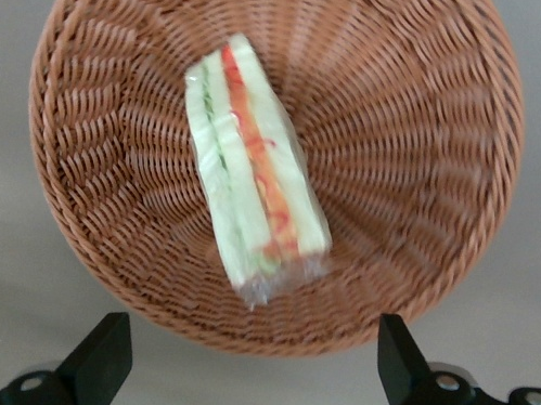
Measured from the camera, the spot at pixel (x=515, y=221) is 308 mm away.
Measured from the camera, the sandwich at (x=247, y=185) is 202 mm away.
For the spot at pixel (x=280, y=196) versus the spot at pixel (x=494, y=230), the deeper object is the spot at pixel (x=494, y=230).
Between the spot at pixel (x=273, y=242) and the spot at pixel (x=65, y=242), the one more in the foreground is the spot at pixel (x=273, y=242).
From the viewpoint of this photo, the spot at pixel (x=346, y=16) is 258 mm away.
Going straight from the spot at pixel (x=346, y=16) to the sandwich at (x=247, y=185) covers 136 mm.
